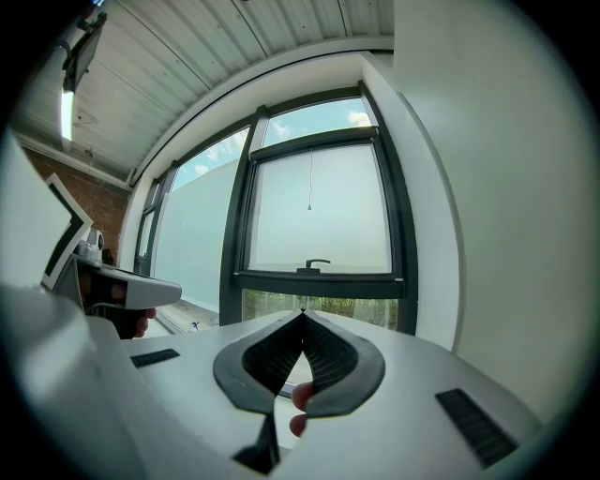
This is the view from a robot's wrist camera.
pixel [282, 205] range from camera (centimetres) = 83.5
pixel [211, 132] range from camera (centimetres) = 128.4
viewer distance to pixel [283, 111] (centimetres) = 107.2
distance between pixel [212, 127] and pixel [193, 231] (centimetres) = 123.6
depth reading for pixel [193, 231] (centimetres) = 108.5
